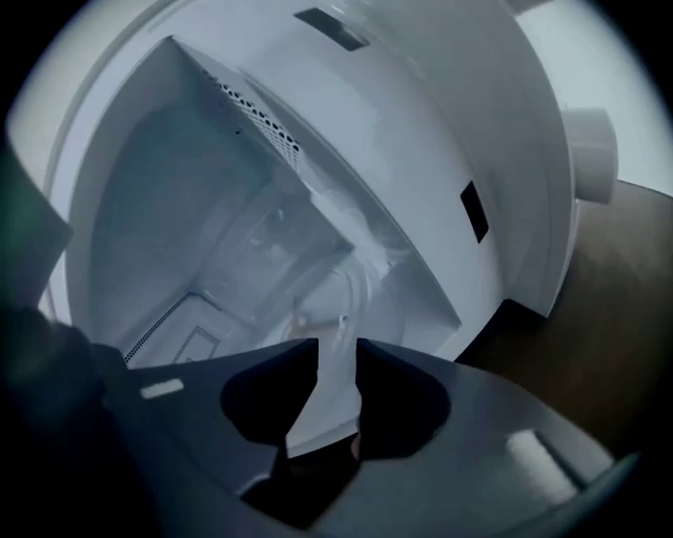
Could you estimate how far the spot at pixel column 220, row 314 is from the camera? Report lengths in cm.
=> 27.9
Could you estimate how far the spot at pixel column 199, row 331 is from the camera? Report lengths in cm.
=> 23.9
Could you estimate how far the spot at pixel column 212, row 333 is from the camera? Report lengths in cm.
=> 25.6
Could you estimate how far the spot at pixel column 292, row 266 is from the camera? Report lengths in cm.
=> 28.1
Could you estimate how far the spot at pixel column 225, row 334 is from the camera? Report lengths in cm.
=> 27.3
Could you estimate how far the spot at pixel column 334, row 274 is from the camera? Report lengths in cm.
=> 24.7
